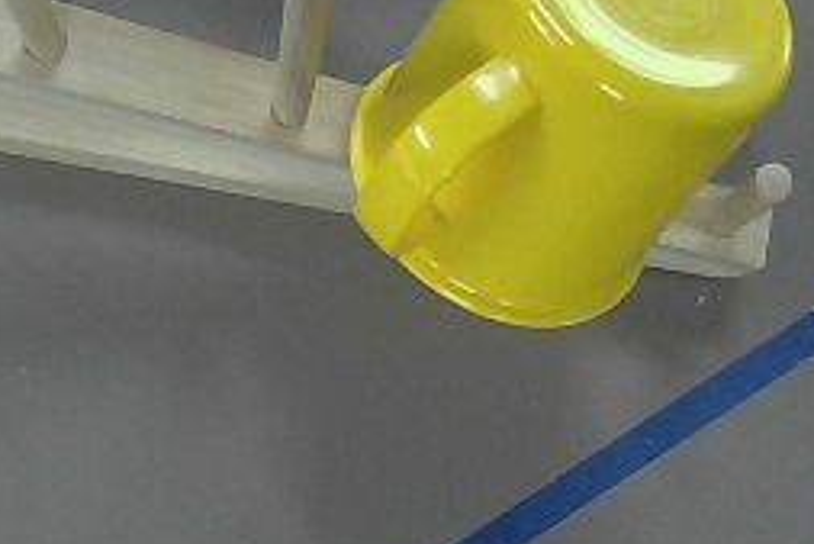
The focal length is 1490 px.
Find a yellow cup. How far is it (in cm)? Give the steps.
Location: (600, 56)
Endpoints: (443, 2), (693, 188)
Apparent size = sqrt((693 - 443)^2 + (188 - 2)^2) = 312 px
Real size: about 6.2 cm
Distance = focal length * real size / apparent size = 1490 * 6.2 / 312 = 29.6 cm
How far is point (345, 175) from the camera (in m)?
0.350
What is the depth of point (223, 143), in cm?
34.4
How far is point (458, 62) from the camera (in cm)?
29.8
